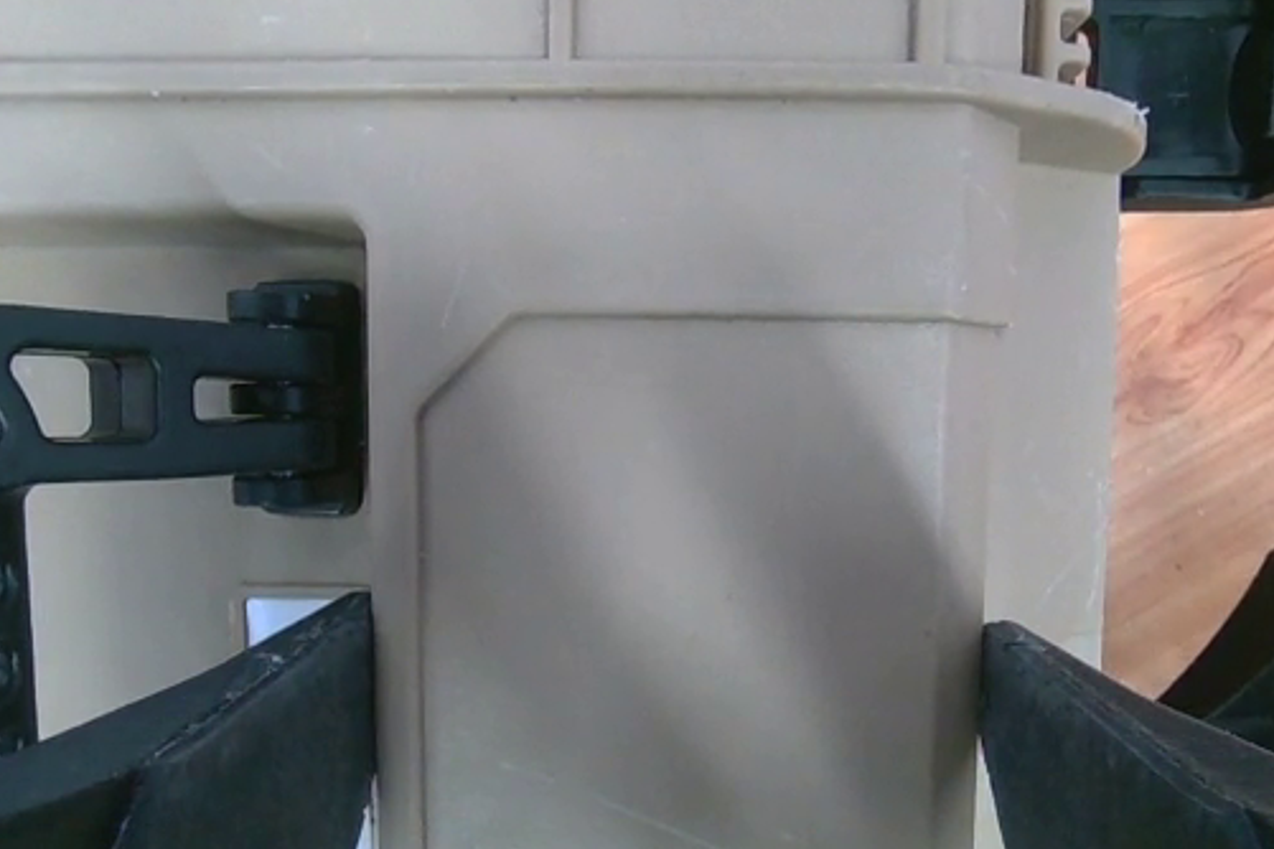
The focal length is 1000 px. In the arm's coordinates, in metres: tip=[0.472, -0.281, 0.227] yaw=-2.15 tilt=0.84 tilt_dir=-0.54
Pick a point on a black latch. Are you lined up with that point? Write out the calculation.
Black latch: at (1209, 41)
Spot straight below the gripper: (684, 625)
Offset right in the image ~ 0.089 m
Offset up in the image ~ 0.102 m
Image right, in the arm's axes = (cos(yaw), sin(yaw)) = (cos(-2.15), sin(-2.15)) = (-0.547, -0.837)
Image up, in the arm's axes = (-sin(yaw), cos(yaw)) = (0.837, -0.547)
Move = offset right * image right + offset up * image up = 0.089 * (-0.547, -0.837) + 0.102 * (0.837, -0.547) = (0.037, -0.130) m
Target = tip + move = (0.472, -0.281) + (0.037, -0.130) = (0.509, -0.411) m
Length of the move = sqrt(0.037**2 + (-0.130)**2) = 0.135 m
Lined up (within 0.02 m)? 0.135 >= 0.02, so no
